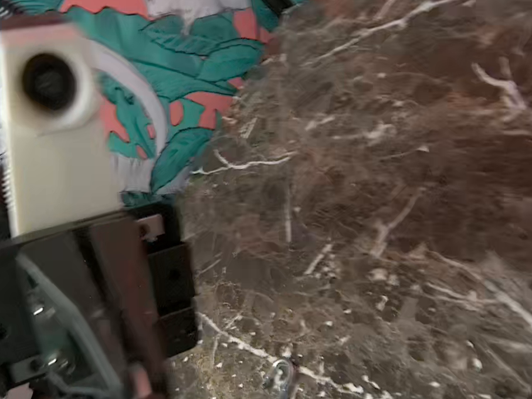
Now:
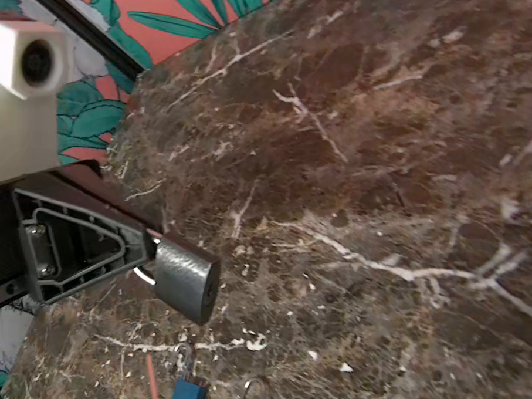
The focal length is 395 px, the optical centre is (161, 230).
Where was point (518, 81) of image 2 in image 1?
out of view
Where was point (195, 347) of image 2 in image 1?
[298, 369]
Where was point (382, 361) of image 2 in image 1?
out of view
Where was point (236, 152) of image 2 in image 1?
[398, 141]
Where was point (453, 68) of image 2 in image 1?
out of view
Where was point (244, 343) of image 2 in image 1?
[362, 394]
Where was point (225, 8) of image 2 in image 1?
out of view
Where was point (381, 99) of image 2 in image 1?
out of view
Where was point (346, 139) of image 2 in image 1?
out of view
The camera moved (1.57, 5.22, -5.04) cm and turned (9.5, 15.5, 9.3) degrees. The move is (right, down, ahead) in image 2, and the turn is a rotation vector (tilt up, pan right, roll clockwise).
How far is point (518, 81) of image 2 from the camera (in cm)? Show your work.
Same point in image 1: out of view, so can't triangulate
Depth ≈ 28.2 cm
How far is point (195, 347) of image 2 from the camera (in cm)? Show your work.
Same point in image 1: (298, 369)
Lens distortion: small, but non-square pixels can throw off triangulation
Depth ≈ 41.8 cm
